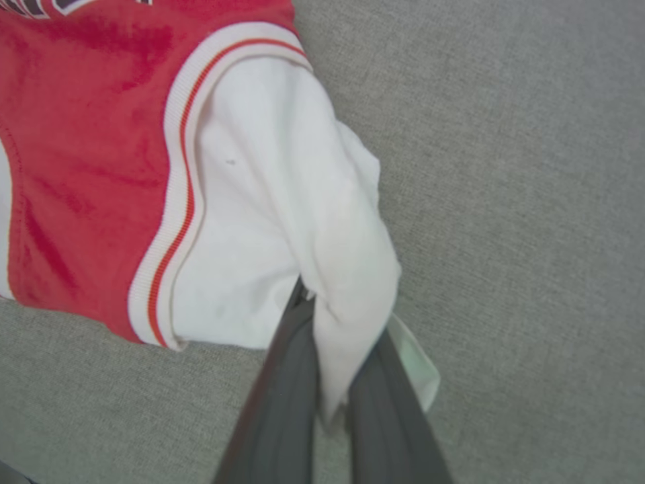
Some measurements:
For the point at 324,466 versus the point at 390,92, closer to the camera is the point at 324,466.
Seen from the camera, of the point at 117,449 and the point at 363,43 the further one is the point at 363,43.
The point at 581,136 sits 17.7 centimetres from the camera.
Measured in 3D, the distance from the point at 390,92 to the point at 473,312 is 12.0 centimetres.
